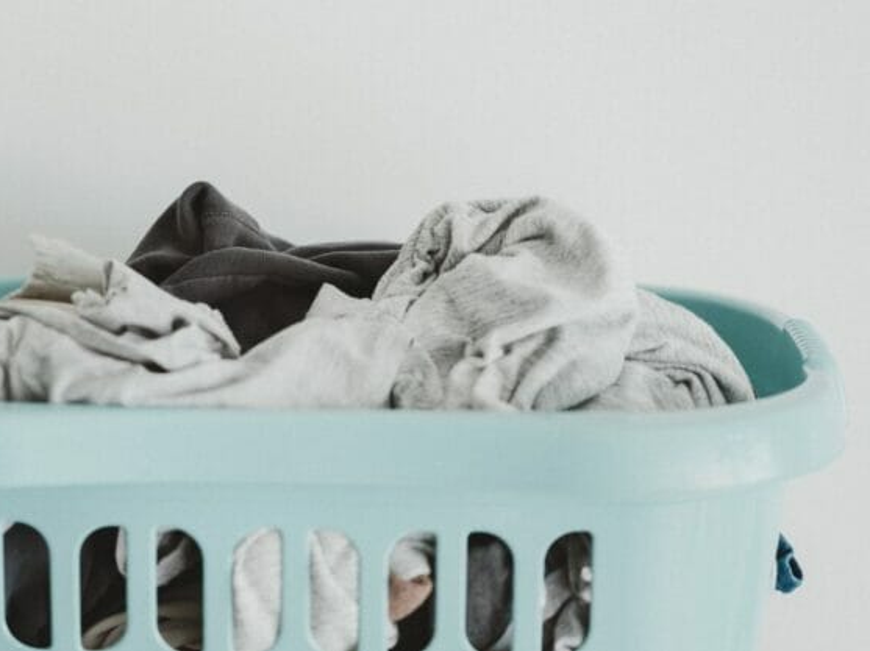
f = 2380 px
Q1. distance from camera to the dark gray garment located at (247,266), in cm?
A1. 138.9 cm

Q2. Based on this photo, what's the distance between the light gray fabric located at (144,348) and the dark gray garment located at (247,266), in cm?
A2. 16.1 cm

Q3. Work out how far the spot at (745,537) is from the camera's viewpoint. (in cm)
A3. 125.6 cm

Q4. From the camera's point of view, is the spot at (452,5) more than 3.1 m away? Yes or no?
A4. no

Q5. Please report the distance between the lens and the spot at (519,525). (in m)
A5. 1.227 m

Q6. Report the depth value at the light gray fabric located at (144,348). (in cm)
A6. 124.5 cm

